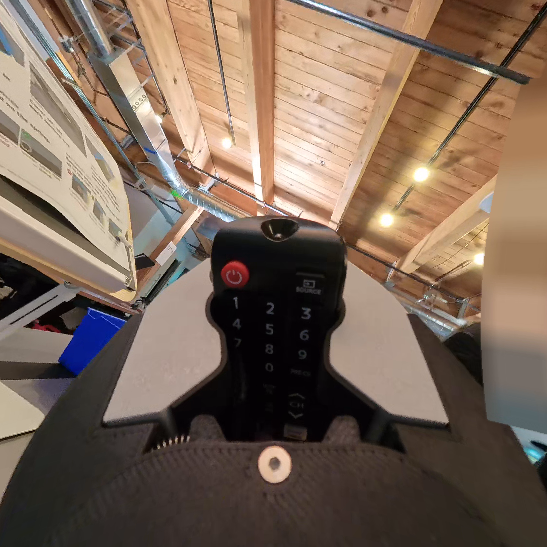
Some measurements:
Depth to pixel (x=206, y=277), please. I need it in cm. 10.8 centimetres
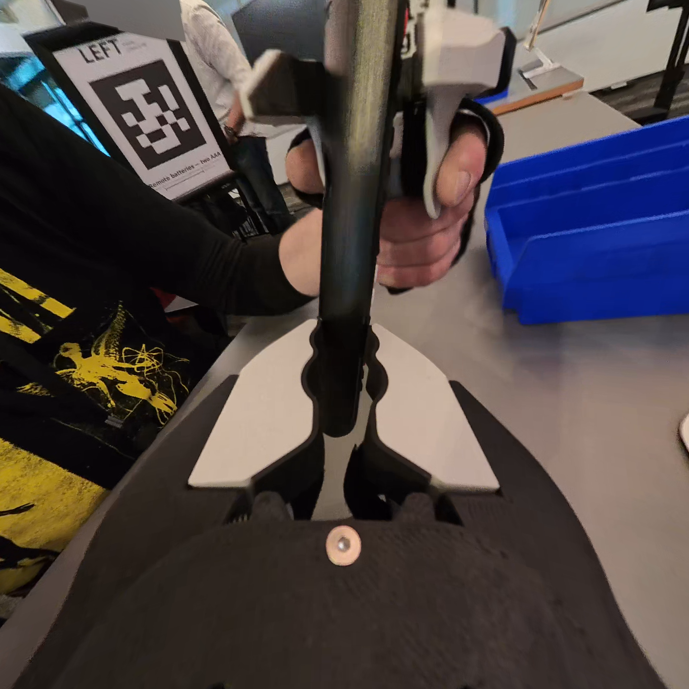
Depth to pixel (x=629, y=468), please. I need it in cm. 18.5 centimetres
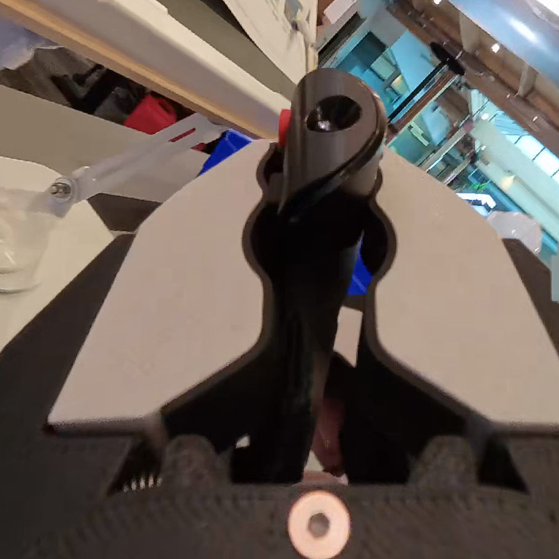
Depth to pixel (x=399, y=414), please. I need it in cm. 7.5 centimetres
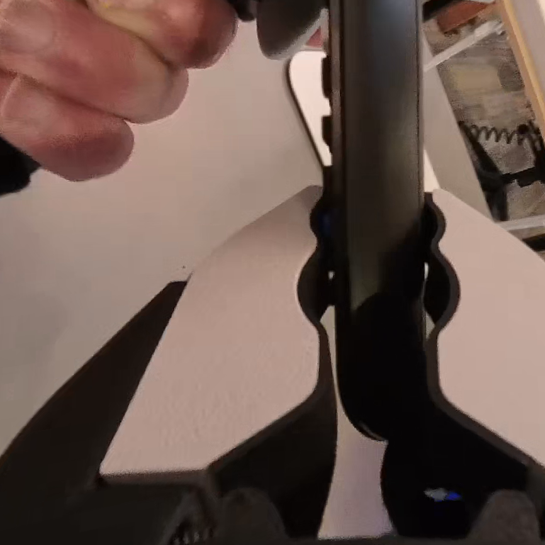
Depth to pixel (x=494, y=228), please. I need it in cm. 10.2 centimetres
